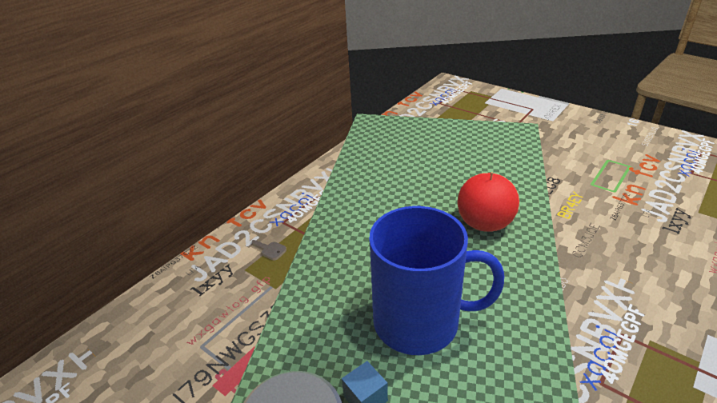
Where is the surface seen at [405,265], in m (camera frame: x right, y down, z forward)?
(0.048, 0.066, 0.518)

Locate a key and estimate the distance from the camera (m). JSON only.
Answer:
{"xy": [270, 249], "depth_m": 0.599}

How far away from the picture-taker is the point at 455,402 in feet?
1.433

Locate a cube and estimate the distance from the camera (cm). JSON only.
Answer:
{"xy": [365, 385], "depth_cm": 42.3}

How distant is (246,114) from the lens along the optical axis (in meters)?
0.946

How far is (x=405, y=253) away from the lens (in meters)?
0.508

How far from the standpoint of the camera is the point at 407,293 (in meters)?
0.427

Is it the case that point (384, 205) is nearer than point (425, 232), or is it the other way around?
point (425, 232)

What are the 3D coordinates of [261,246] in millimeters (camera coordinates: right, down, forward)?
(-117, 54, 605)

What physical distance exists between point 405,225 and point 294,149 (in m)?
0.650

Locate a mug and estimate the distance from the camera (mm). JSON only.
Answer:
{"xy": [422, 295], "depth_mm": 425}

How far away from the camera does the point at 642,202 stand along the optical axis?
64.0 centimetres

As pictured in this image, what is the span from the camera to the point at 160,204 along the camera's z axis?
86.0 cm

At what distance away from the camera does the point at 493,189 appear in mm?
571

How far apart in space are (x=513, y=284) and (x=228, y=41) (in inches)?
24.29

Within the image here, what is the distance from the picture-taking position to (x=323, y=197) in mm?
681

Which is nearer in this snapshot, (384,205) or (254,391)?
(254,391)

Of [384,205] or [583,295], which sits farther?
[384,205]

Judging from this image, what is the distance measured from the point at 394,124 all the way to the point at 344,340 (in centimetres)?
43.4

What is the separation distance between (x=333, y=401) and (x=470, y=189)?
29.1 centimetres
